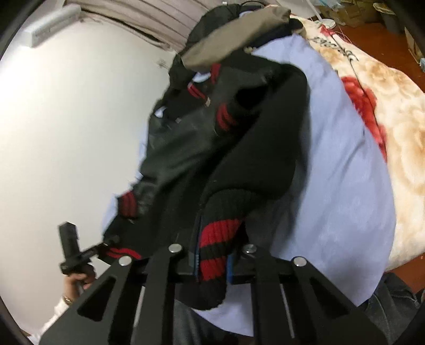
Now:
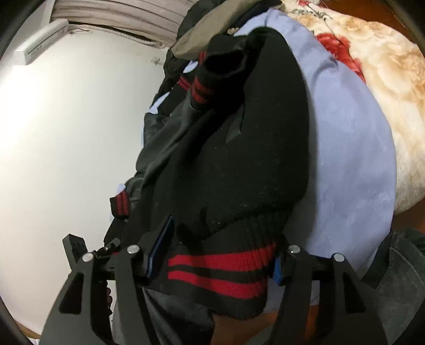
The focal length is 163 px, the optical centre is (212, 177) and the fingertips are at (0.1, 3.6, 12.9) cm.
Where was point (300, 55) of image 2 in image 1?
[334, 120]
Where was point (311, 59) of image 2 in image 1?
[343, 126]
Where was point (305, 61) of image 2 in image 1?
[338, 128]
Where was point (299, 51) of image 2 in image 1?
[333, 113]
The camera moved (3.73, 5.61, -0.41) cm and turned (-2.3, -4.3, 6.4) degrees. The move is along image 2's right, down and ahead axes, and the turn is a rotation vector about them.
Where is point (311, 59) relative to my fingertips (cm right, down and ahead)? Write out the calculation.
Same point in image 1: (343, 126)
Lens distortion: too large to triangulate
Estimated depth ~ 11.4 cm
Right of the camera ~ 10.4 cm
Down from the camera ~ -12.5 cm
Offset = (right, down, depth) - fingertips = (10.4, -12.5, 11.4) - (0.1, 3.6, 12.9) = (10.3, -16.1, -1.5) cm
Between the fingers? no
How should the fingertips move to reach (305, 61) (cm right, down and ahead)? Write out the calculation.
Same point in image 1: (338, 128)
Lens distortion: too large to triangulate
Estimated depth ~ 11.7 cm
Right of the camera ~ 9.7 cm
Down from the camera ~ -12.0 cm
Offset = (right, down, depth) - fingertips = (9.7, -12.0, 11.7) - (0.1, 3.6, 12.9) = (9.6, -15.6, -1.2) cm
Between the fingers? no
